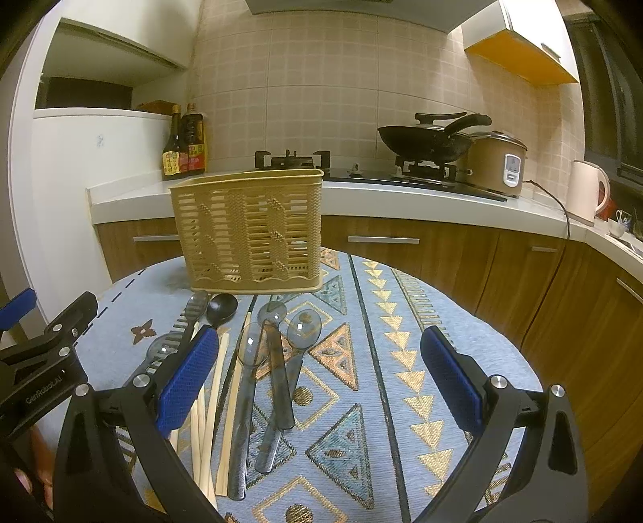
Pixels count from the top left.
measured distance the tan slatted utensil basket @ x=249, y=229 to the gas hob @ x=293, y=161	45.2 cm
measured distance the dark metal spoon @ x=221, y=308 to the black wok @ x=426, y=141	62.9 cm
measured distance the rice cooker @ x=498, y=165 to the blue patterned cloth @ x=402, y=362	88.0 cm
